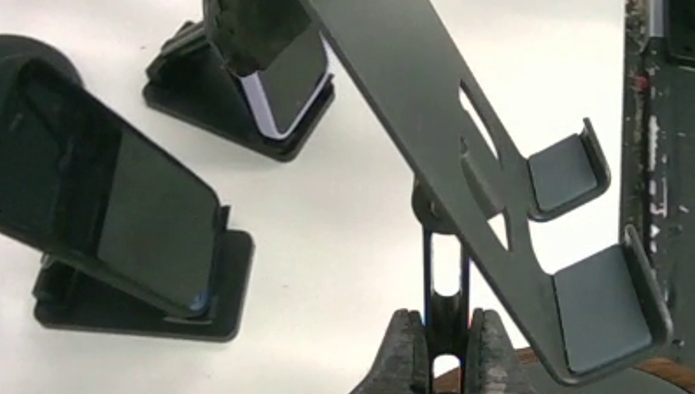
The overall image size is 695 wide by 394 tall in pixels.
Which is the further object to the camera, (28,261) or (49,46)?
(49,46)

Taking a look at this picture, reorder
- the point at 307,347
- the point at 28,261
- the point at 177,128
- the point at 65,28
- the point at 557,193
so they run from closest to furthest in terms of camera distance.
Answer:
1. the point at 557,193
2. the point at 307,347
3. the point at 28,261
4. the point at 177,128
5. the point at 65,28

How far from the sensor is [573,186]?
5.46 inches

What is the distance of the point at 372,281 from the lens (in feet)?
1.518

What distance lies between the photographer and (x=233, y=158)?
512 mm

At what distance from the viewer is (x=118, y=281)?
1.203ft

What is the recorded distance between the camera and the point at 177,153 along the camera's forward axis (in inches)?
20.31

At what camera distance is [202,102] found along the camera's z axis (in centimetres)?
52.1

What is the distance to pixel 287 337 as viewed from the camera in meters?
0.447

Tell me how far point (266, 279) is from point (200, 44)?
5.96 inches

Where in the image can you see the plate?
[408, 39]

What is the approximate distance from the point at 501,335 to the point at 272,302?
1.128ft

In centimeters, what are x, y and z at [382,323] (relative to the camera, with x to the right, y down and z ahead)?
(2.2, 7.5, 44.8)

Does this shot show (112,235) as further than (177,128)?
No

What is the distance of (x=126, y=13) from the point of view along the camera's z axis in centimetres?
58.0

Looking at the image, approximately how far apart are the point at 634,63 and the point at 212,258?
337mm

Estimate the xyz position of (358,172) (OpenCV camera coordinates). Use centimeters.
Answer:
(0.9, -1.6, 50.4)
